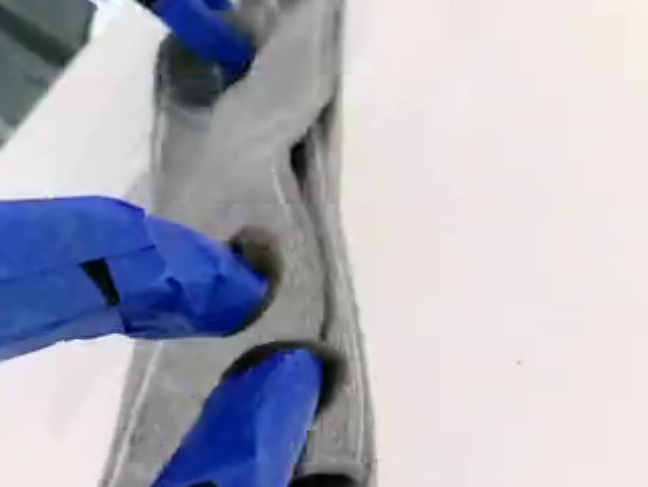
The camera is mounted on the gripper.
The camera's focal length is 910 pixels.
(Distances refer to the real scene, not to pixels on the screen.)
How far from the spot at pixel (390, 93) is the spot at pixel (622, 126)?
125 millimetres.

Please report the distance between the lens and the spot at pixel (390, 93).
365 millimetres.

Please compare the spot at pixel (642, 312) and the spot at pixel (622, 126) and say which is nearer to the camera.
The spot at pixel (642, 312).

